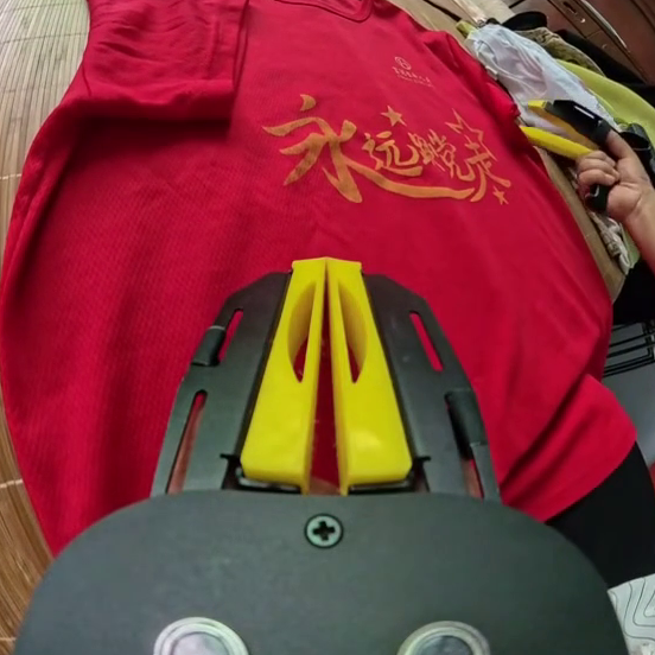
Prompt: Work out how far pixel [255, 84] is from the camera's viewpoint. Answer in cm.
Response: 20

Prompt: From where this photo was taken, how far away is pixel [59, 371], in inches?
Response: 4

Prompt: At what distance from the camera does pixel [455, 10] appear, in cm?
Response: 59

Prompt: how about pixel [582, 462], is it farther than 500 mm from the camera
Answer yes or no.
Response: no

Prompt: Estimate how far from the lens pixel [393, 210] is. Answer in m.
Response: 0.22

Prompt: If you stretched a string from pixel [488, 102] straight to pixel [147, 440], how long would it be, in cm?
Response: 56

